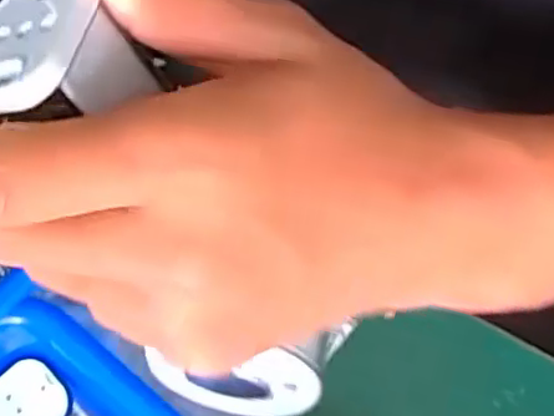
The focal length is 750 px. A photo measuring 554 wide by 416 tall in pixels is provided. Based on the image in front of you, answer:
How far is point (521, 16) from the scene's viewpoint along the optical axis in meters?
0.31

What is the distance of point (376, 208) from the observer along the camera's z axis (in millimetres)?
187

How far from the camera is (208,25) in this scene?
17.8cm

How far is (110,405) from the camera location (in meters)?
0.30

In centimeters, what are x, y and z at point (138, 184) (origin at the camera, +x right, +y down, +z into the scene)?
(-2.9, -0.5, 15.7)

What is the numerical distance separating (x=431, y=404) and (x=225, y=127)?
8.15 inches

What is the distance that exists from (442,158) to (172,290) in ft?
0.26

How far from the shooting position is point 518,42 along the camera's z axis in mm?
309

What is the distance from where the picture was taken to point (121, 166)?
15.5cm

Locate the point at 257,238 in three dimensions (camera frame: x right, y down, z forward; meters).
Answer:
(-0.005, 0.007, 0.169)

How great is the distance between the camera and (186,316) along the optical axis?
0.18m

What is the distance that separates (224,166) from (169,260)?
0.081 ft

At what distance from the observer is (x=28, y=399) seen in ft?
0.98

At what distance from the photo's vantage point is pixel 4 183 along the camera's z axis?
151mm

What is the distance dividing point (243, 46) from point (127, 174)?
4.6 cm

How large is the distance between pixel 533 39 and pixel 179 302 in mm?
202

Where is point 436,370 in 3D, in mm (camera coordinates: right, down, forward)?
(68, 69, 324)
